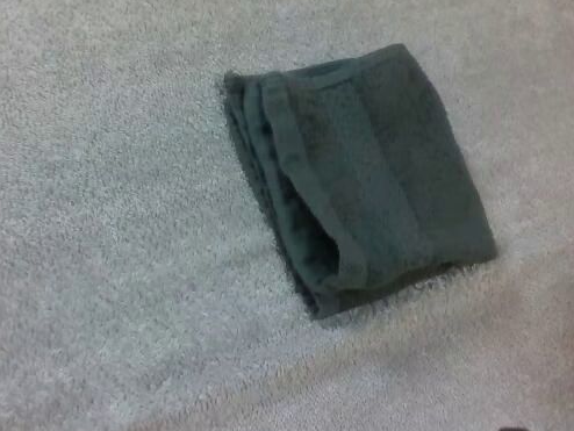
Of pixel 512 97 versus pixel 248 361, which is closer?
pixel 248 361

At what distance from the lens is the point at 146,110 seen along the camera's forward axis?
1.344 feet

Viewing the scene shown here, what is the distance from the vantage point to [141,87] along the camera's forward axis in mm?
413

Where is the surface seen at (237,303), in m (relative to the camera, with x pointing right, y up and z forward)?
(-0.028, -0.049, 0.395)

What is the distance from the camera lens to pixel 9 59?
384mm

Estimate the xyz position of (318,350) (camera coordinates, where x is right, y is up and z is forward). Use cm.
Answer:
(1.8, -7.7, 40.5)

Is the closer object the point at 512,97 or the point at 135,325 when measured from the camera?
the point at 135,325

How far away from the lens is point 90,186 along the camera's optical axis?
0.380 metres

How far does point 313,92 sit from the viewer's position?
1.471 feet

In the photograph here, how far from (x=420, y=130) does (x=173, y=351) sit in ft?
0.714

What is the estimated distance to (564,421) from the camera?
46.2 cm

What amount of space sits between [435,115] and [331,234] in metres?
0.128

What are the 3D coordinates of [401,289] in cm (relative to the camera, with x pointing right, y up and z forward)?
(7.2, -4.7, 44.2)

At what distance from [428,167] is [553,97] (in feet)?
0.556

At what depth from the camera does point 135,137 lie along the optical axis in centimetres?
40.1

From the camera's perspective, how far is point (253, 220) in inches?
16.36

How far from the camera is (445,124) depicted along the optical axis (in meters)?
0.478

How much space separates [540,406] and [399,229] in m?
0.152

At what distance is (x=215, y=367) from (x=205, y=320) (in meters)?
0.026

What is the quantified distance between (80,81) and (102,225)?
0.277ft
